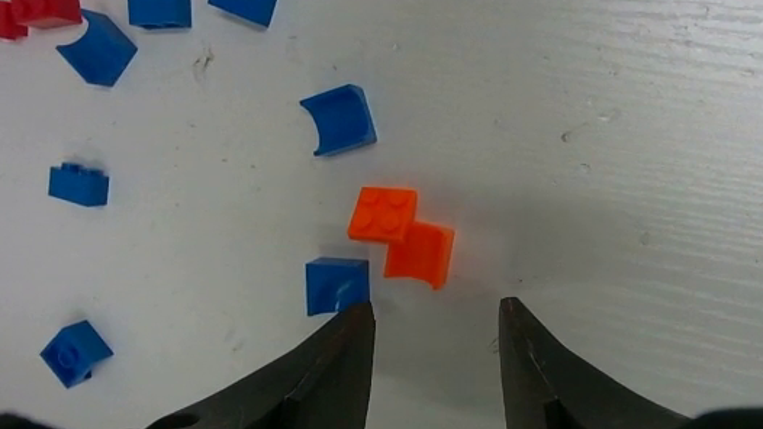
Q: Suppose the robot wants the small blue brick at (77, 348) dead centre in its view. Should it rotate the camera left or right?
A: left
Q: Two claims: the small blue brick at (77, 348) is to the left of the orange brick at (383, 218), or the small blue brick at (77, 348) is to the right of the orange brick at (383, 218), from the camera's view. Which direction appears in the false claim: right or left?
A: right
